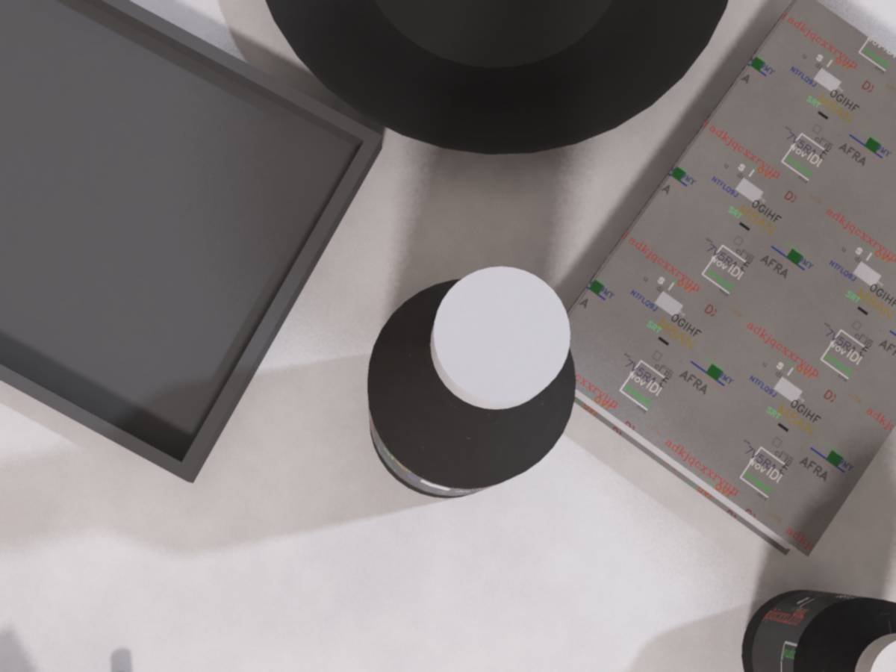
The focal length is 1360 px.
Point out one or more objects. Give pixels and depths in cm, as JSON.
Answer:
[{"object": "bottle", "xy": [471, 382], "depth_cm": 29.5}]

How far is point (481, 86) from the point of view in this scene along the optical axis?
1.761ft

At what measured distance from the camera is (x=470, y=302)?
0.297 m

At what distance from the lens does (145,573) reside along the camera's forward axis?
0.511 m

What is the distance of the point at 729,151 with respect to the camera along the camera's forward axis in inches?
20.37

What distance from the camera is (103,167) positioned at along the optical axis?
1.735 feet

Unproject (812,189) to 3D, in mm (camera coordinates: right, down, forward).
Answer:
(139, -56, 517)

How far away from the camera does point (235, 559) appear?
0.513 metres

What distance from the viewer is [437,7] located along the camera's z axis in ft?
1.787

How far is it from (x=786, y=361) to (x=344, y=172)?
0.185m

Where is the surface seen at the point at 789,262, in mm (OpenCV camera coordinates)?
(129, -28, 512)

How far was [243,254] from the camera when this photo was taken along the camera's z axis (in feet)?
1.729

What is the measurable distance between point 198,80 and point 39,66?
62mm

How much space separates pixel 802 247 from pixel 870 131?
0.177 ft

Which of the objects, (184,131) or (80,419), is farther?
(184,131)

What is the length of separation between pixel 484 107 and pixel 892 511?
0.225 meters
